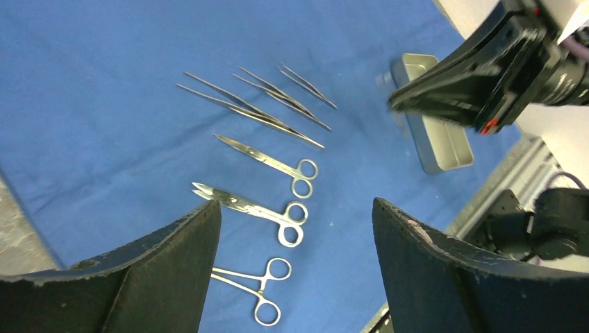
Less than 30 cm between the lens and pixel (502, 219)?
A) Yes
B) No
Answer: B) No
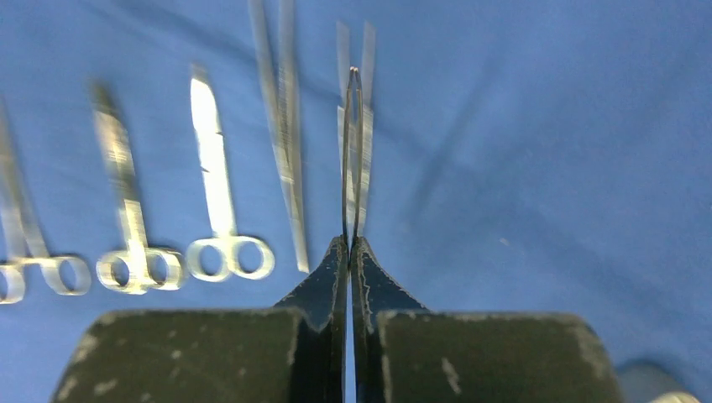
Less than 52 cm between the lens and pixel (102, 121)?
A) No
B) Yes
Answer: B) Yes
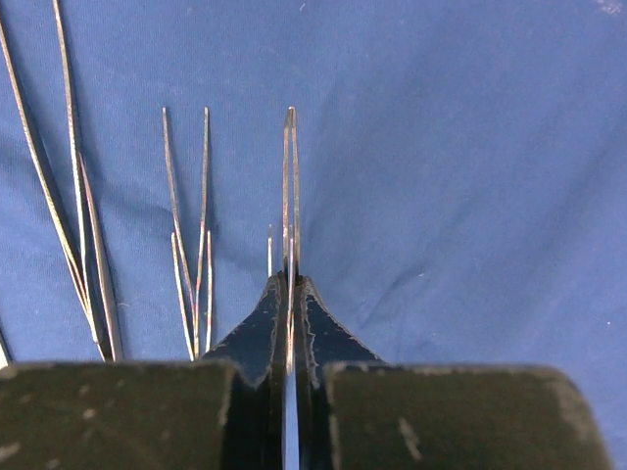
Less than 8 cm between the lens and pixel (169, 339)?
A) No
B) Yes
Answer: A) No
